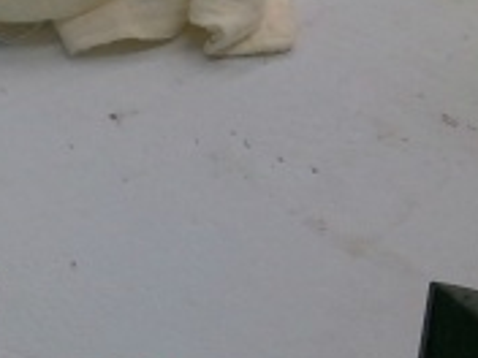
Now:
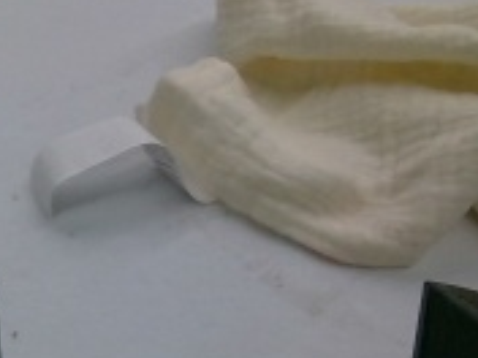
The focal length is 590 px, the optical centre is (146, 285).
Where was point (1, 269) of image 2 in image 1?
[58, 208]
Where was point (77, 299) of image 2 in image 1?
[131, 235]
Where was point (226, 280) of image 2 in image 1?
[272, 223]
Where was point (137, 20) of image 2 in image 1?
out of view
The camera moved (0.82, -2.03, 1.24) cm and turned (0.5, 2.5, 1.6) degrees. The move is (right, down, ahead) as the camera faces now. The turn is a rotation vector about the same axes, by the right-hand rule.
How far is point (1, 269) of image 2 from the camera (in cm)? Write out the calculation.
Same point in image 1: (58, 208)
Lens distortion: small
Without the rotation = (58, 208) rotated by (-0.5, -2.5, -1.6) degrees = (30, 216)
Disparity in y = 216 - 269 = -53 px
Pixels from centre = 216 - 285 = -69 px
Depth = (focal length * move down - pixels from centre * move ahead) / disparity = (590 * (-2.03) - (-69) * 1.24) / (-53) = (-1197.7 - (-85.56)) / (-53) = -1112.14 / (-53) = 21.0 cm
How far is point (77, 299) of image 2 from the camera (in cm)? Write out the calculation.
Same point in image 1: (131, 235)
Lens distortion: small
Without the rotation = (131, 235) rotated by (-0.5, -2.5, -1.6) degrees = (104, 241)
Disparity in y = 241 - 299 = -58 px
Pixels from centre = 241 - 285 = -44 px
Depth = (focal length * move down - pixels from centre * move ahead) / disparity = (590 * (-2.03) - (-44) * 1.24) / (-58) = (-1197.7 - (-54.56)) / (-58) = -1143.14 / (-58) = 19.7 cm
